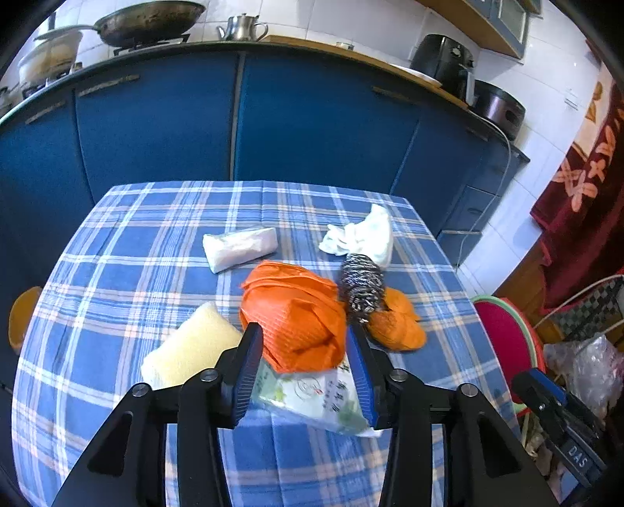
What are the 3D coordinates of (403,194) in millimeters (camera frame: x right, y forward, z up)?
(310, 708, 231)

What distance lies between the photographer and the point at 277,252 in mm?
264

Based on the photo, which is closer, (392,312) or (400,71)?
(392,312)

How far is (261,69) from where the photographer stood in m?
0.347

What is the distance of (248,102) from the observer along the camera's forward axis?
1.293ft

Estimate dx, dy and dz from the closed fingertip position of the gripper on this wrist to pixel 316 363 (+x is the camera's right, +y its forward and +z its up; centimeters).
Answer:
(0.6, 0.9, -2.5)

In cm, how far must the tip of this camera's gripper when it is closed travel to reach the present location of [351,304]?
8.3

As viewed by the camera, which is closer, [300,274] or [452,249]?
[300,274]

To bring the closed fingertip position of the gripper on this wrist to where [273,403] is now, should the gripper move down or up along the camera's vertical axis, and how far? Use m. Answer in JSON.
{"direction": "down", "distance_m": 0.052}

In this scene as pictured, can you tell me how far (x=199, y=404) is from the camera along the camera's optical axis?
0.061 meters

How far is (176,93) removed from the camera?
329 millimetres

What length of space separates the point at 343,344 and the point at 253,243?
13.6 cm

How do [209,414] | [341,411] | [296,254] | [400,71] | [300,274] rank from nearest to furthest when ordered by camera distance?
[209,414] → [341,411] → [300,274] → [296,254] → [400,71]

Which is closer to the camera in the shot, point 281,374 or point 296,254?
point 281,374

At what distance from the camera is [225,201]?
1.029 ft

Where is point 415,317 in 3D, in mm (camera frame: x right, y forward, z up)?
(115, 232, -53)

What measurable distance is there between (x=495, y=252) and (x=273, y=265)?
1.303 m

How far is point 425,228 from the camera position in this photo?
1.197 ft

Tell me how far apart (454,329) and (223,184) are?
0.375 metres

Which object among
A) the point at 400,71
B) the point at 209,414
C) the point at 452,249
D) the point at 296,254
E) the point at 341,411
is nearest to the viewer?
the point at 209,414

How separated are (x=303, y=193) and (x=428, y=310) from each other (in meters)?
0.244

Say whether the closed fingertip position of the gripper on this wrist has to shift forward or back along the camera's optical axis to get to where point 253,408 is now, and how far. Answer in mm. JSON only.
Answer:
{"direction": "forward", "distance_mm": 20}

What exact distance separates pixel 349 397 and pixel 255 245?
163mm

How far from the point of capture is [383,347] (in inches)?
8.03

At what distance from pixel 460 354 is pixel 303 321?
7.66 inches

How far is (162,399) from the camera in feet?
0.211

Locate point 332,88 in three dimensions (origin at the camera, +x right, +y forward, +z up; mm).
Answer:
(55, 411, 382)
